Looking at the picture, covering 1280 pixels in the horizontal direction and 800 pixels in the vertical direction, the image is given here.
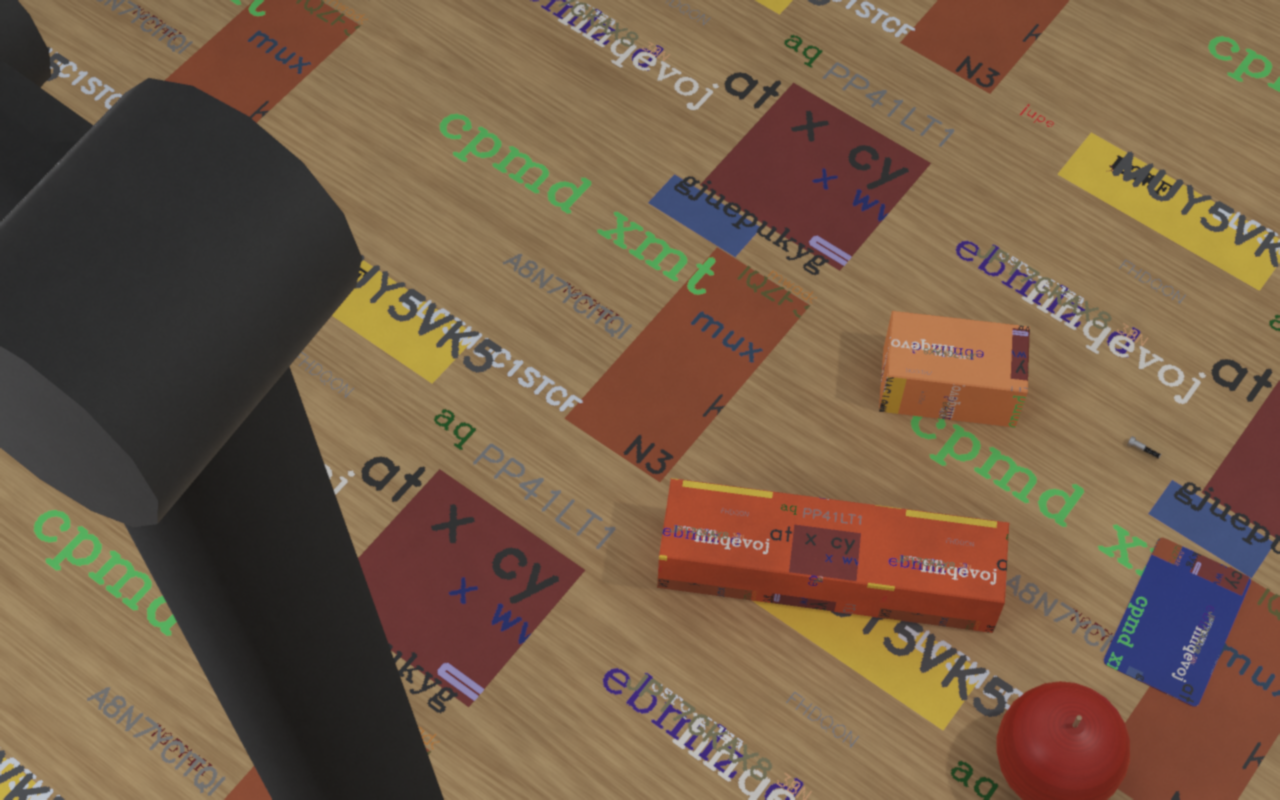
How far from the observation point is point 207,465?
17.60 inches

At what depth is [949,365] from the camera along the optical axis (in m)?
1.152

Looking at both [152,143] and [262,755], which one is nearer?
[152,143]

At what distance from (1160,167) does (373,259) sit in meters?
0.482

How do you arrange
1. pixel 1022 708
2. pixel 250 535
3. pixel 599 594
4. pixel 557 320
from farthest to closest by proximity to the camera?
pixel 557 320
pixel 599 594
pixel 1022 708
pixel 250 535

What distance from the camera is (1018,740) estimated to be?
3.384 feet

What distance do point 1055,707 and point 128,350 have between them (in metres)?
0.719

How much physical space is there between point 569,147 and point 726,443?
226 mm

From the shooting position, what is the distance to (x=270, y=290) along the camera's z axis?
0.420 meters

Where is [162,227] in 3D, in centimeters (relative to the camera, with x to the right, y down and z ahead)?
(-9.4, -3.4, 40.8)

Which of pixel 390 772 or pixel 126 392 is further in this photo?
pixel 390 772

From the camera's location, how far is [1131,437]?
1.171m

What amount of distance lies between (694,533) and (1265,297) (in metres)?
0.387

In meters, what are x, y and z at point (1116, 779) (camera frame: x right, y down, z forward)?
(0.236, 0.188, 1.029)

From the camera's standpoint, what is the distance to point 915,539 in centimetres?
109.8

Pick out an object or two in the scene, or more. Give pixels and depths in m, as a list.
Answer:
- bolt (1142,447): 1.169 m
- card (1177,621): 1.120 m

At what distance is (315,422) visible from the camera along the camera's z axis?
46.18 inches

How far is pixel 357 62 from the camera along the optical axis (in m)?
1.304
